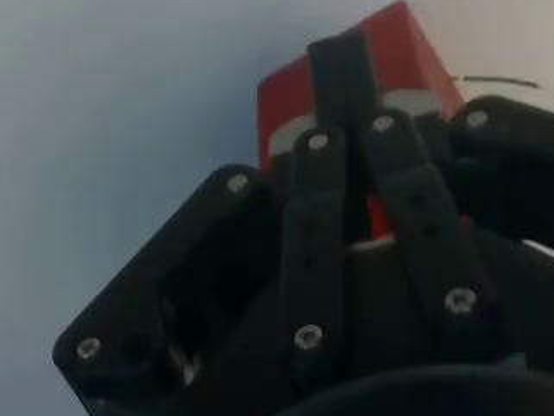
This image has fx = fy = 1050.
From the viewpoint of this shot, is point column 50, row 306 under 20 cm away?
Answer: No.
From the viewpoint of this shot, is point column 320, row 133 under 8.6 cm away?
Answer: No.
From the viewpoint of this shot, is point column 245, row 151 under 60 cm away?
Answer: Yes.
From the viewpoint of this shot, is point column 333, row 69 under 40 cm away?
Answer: Yes.
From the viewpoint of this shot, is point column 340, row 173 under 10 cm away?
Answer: No.
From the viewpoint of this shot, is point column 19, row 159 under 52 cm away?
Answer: Yes.
